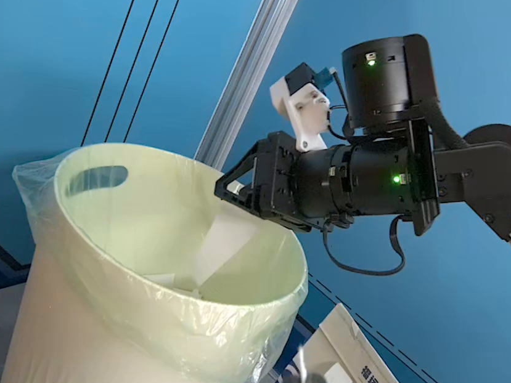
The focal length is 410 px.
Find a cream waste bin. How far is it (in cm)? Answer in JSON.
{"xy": [132, 356], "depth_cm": 32.2}
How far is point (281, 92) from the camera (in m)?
0.410
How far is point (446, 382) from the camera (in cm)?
66.7
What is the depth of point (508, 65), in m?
0.621
